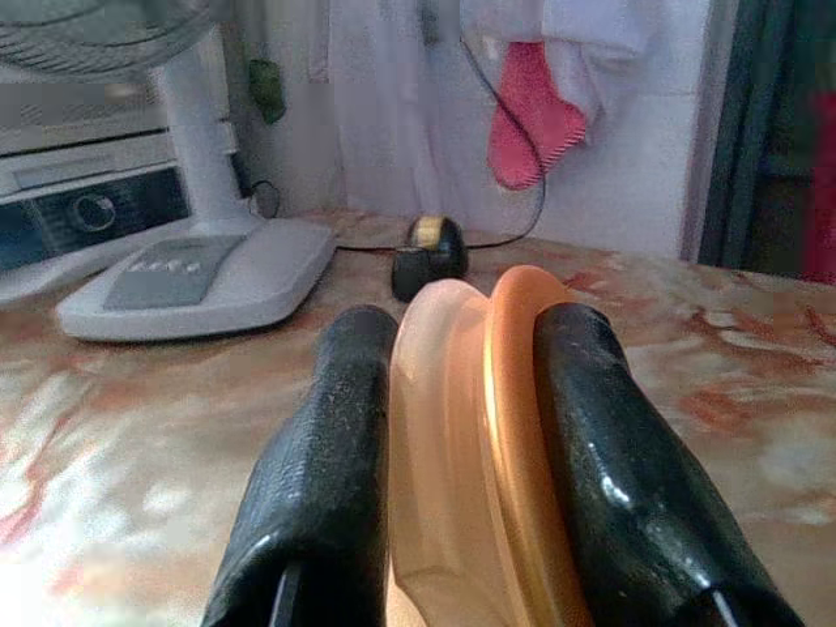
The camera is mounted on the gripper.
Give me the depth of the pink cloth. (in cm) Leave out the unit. 61.9
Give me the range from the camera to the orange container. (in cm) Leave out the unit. 7.4
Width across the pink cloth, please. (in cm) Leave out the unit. 11.2
